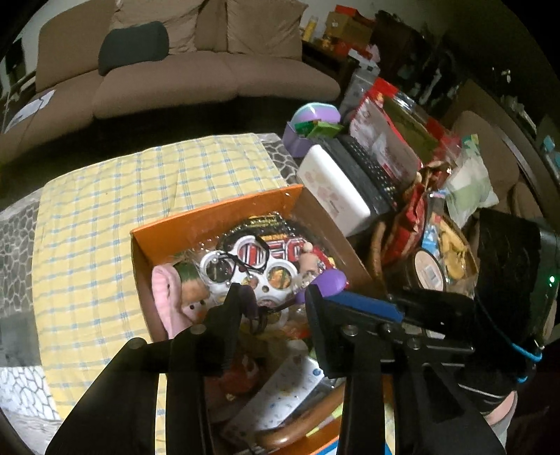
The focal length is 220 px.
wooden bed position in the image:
Not in the image
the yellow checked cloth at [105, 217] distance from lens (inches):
11.2
